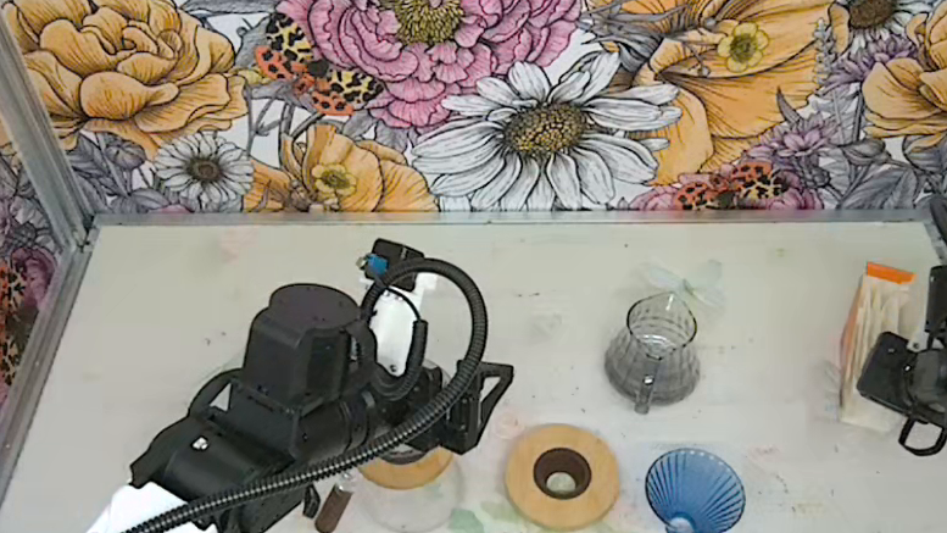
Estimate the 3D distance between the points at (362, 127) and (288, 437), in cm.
67.1
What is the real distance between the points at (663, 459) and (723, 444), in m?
0.144
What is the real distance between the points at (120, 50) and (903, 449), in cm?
94.5
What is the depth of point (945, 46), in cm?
108.3
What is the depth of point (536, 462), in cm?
97.7
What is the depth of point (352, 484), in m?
0.878
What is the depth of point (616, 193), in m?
1.260
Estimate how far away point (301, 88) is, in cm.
112.6
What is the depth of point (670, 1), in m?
1.039
